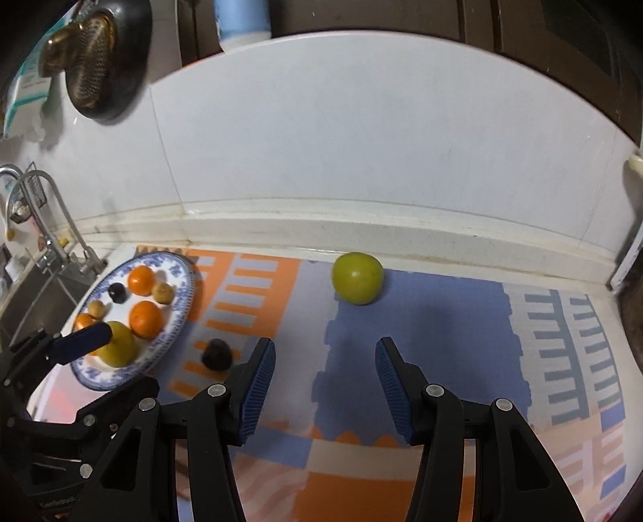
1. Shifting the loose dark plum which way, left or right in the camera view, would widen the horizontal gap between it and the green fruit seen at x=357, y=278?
left
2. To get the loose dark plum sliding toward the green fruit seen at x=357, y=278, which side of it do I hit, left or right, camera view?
left
